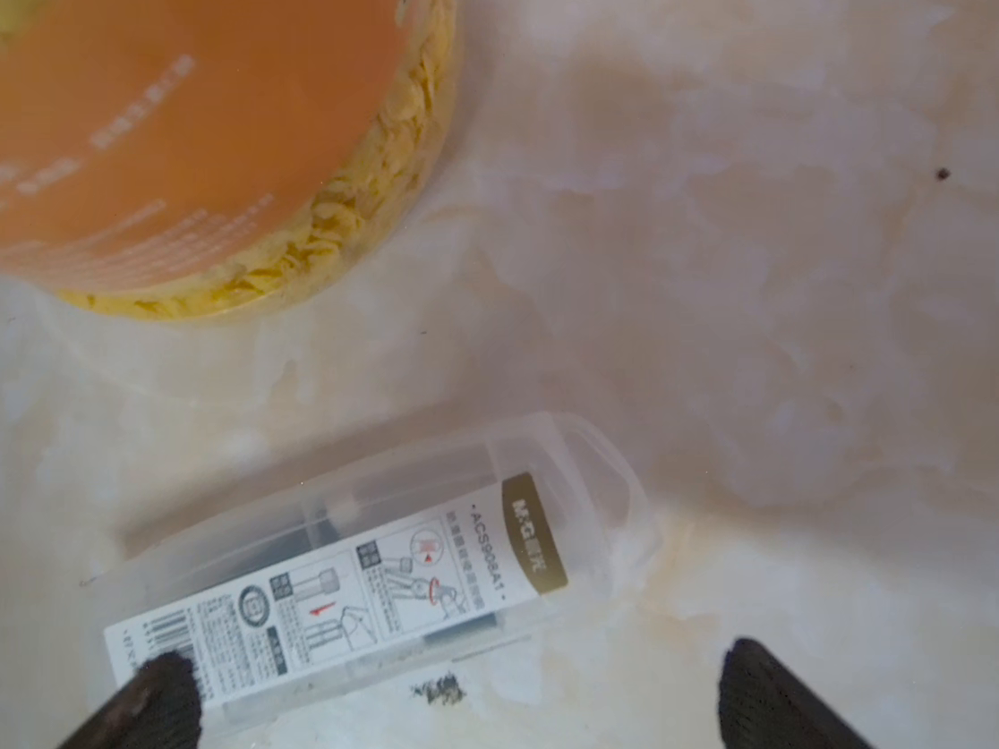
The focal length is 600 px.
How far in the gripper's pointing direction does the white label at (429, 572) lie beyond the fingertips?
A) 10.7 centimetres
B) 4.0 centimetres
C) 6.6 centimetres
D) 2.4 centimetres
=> B) 4.0 centimetres
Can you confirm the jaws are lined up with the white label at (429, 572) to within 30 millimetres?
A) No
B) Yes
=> B) Yes
